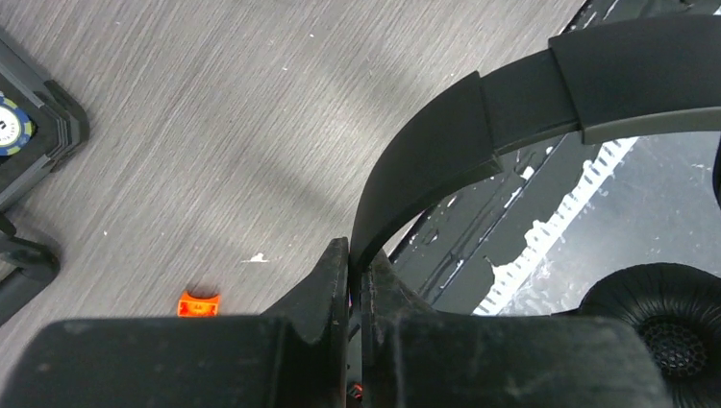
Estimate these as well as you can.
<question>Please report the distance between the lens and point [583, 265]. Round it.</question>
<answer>43 centimetres</answer>
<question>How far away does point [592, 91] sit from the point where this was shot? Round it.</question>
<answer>7 centimetres</answer>
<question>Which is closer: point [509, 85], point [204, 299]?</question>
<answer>point [509, 85]</answer>
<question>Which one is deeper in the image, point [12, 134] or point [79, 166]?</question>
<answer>point [79, 166]</answer>
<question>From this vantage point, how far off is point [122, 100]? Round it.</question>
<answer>32 centimetres</answer>
